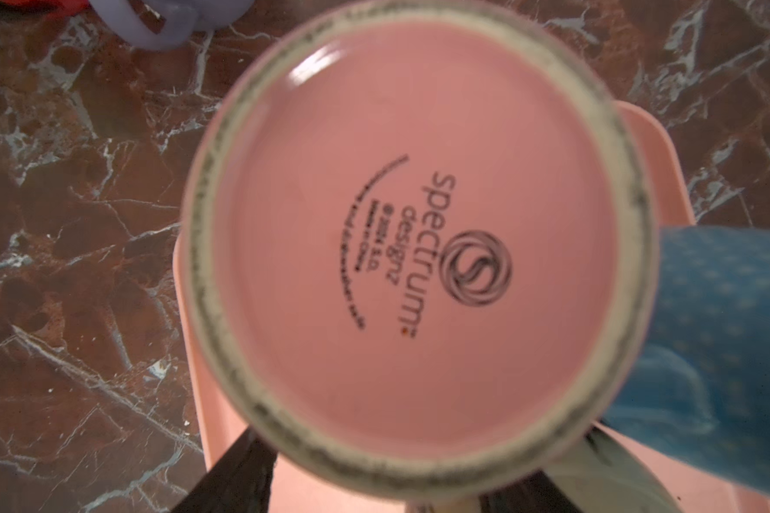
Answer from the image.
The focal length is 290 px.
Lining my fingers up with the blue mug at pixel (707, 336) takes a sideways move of 3 inches to the right.
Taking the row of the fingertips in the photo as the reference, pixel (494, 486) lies below it.
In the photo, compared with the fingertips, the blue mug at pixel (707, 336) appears higher.
